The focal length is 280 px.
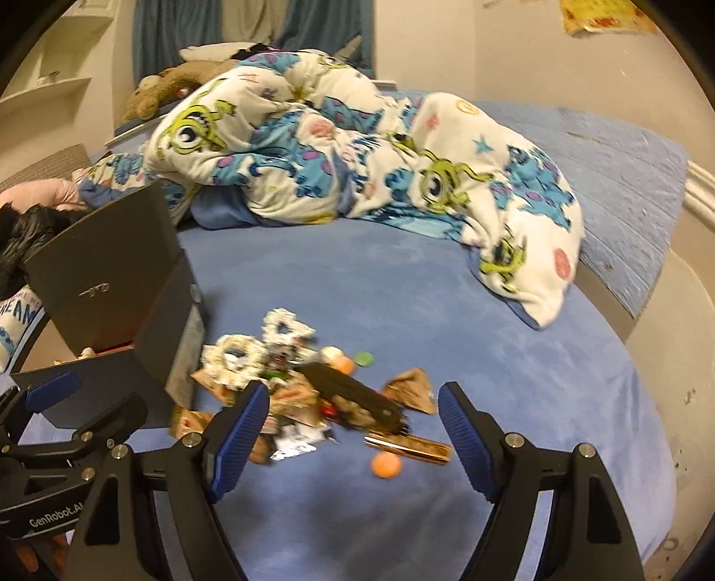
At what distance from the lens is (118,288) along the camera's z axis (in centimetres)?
28.1

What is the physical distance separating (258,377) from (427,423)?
175mm

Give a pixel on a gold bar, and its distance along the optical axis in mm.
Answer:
[409,447], 221 mm

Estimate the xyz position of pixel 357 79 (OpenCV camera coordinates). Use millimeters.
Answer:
(14, -687, 611)

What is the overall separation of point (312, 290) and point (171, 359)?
0.248m

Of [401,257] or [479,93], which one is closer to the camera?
[401,257]

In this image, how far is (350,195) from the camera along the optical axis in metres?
0.641

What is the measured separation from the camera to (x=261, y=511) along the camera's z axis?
0.604ft

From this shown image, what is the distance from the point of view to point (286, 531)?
171mm

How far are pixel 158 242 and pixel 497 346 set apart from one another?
450 mm

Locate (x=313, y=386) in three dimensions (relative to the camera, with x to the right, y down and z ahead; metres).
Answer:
(-0.038, 0.076, 0.257)

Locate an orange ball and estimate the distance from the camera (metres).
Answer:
[385, 465], 0.204 metres

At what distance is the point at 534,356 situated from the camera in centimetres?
29.4

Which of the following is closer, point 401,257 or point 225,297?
point 225,297

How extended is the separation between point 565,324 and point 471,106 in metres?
0.580

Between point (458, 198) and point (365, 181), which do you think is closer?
point (458, 198)

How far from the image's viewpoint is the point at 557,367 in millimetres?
275

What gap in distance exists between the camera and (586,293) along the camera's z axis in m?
0.497

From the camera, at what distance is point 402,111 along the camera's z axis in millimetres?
663
